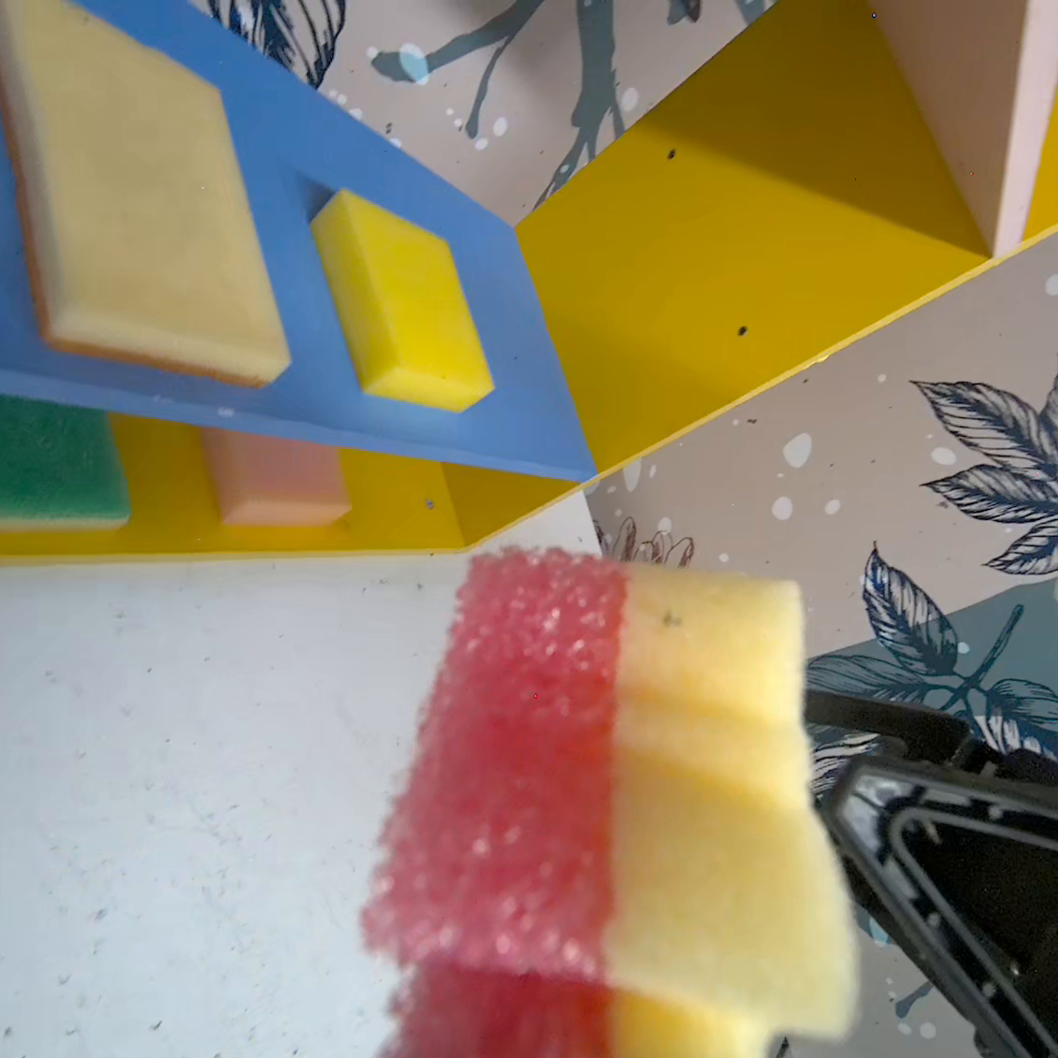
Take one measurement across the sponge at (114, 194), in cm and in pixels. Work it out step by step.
True span ≈ 7.7 cm
Opposite edges: (21, 211), (239, 172)
Span in pixels = √((239 - 21)² + (211 - 172)²) = 221 px
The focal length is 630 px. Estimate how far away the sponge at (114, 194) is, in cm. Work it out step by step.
Distance from the camera = focal length · true span / span in pixels = 630 · 7.7 / 221 = 22.0 cm
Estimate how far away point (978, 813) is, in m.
0.14
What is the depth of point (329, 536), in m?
0.41
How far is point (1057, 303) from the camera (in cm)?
56.3
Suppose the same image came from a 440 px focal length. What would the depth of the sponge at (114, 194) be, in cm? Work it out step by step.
Distance from the camera = focal length · true span / span in pixels = 440 · 7.7 / 221 = 15.3 cm
